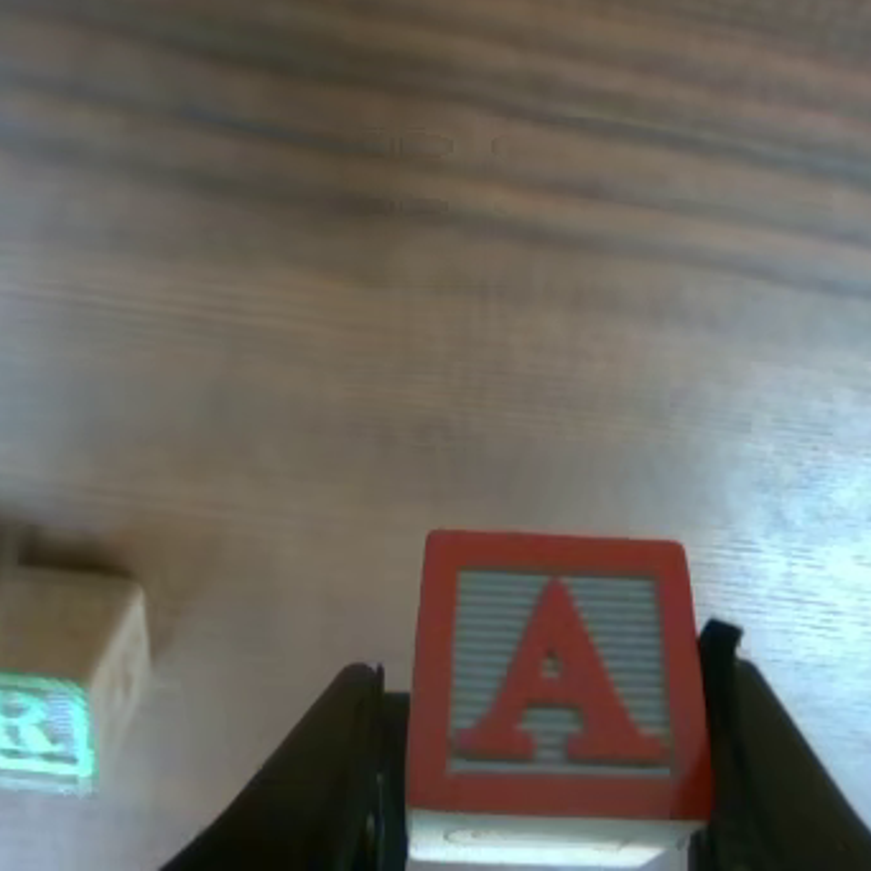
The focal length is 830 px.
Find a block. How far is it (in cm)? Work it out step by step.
Position in the image: (561, 755)
Opposite edges: (415, 695), (702, 704)
Apparent size = √((702 − 415)² + (704 − 695)²) = 287 px
True size ≈ 2.8 cm
Depth = focal length × true size ÷ apparent size = 830 × 2.8 ÷ 287 = 8.1 cm
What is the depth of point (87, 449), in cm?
17.1
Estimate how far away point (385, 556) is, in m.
0.18
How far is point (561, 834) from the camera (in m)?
0.08
